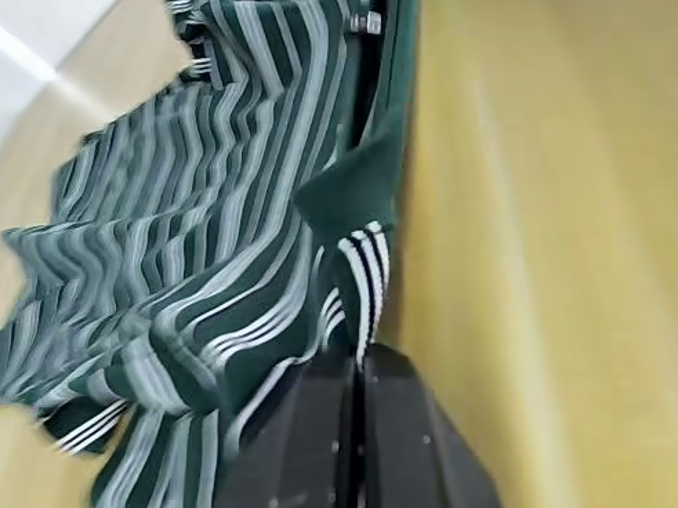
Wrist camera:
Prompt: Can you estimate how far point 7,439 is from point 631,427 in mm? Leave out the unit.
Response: 326

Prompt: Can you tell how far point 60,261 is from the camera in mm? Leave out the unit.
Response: 316

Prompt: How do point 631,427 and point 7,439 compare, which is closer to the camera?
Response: point 631,427

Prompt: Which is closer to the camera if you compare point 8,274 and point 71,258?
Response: point 71,258

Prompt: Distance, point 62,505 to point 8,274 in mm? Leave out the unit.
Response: 283

